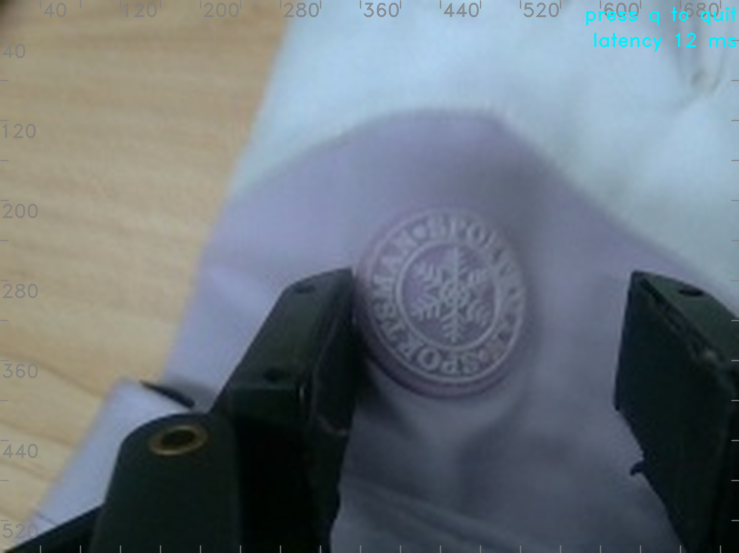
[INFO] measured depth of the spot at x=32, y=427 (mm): 149
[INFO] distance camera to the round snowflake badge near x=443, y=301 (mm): 93
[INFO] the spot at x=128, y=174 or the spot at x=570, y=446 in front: spot at x=570, y=446
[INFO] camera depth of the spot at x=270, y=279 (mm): 118
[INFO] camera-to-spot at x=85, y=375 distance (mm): 152
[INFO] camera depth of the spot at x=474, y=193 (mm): 98
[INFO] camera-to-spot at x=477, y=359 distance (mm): 92
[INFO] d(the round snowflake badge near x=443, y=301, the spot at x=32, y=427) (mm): 103
